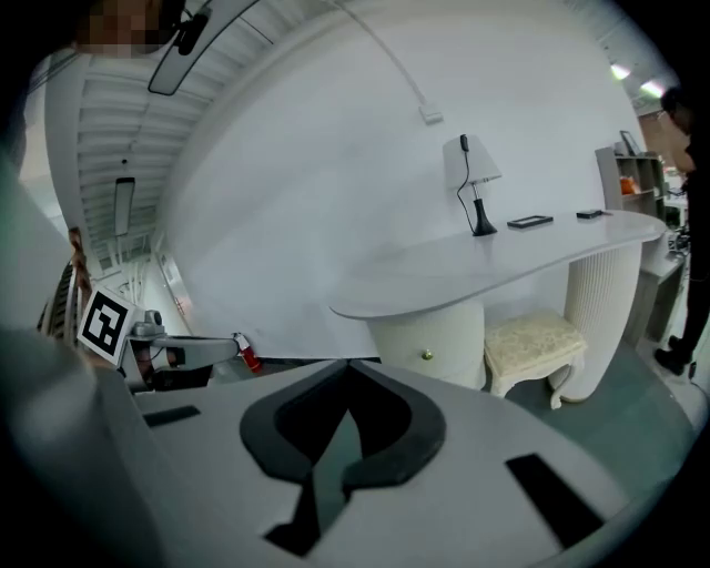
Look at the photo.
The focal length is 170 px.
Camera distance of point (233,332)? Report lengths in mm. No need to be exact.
~1588mm
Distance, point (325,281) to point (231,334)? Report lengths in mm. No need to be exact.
~1498mm
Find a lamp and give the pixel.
(476,182)
